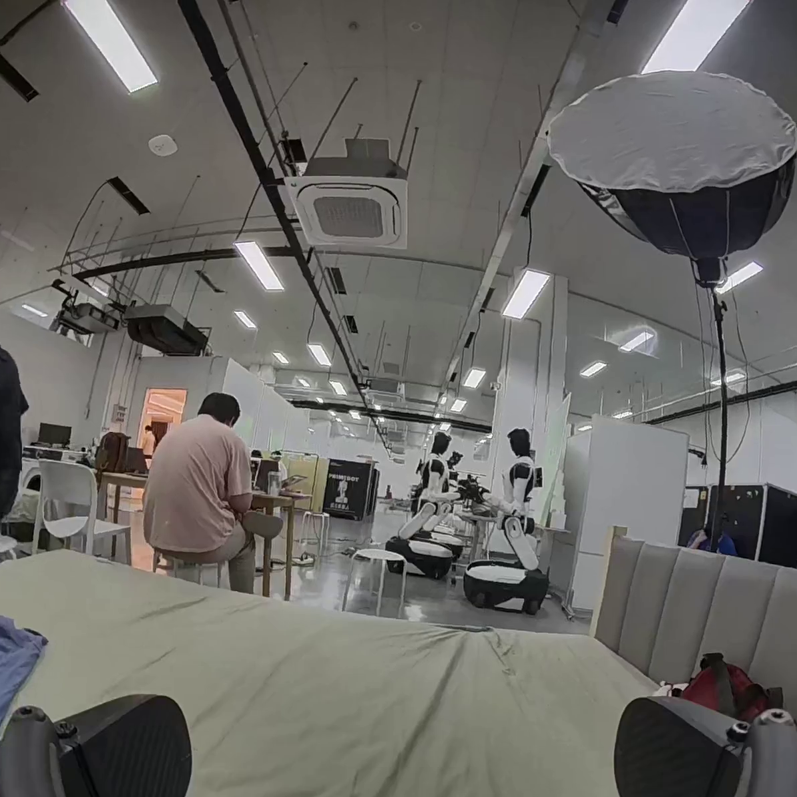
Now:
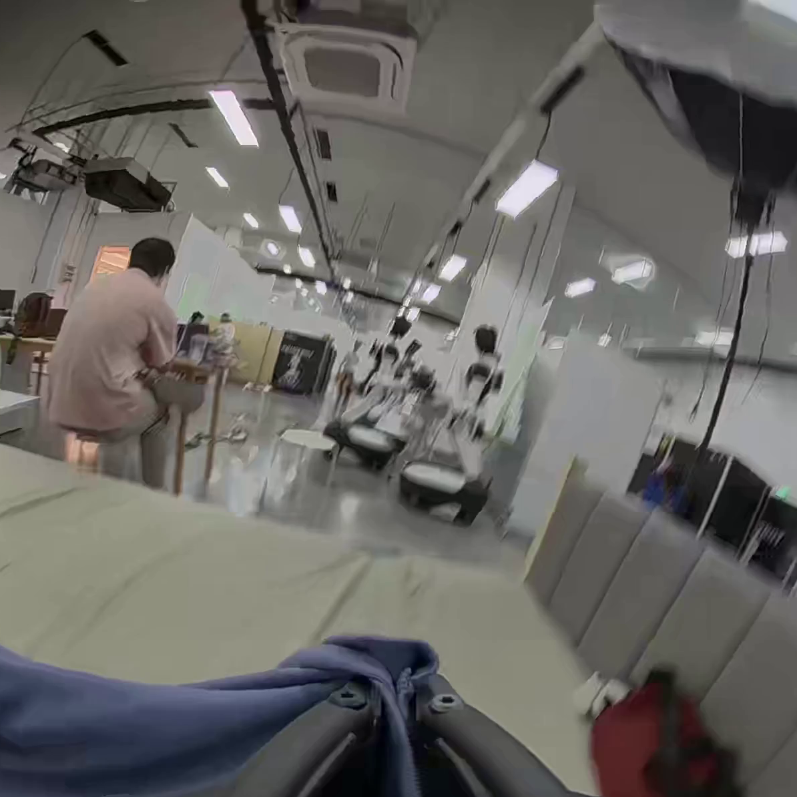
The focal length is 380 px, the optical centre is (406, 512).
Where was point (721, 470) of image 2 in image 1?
[760, 502]
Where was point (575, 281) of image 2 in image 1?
[586, 364]
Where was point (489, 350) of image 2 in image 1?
[525, 450]
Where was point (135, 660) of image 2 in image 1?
[310, 707]
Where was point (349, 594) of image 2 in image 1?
[456, 660]
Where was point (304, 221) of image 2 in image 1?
[332, 354]
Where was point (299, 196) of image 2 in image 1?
[324, 332]
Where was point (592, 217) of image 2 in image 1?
[587, 300]
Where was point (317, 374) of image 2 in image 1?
[365, 497]
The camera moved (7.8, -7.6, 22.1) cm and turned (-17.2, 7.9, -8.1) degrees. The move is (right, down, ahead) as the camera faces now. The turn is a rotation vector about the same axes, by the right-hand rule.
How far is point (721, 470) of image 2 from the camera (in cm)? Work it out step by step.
In image 1: (760, 502)
Lens distortion: too large to triangulate
Depth by eye: about 285.1 cm
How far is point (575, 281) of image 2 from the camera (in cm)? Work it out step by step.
In image 1: (586, 364)
Lens distortion: too large to triangulate
Depth by eye: about 607.5 cm
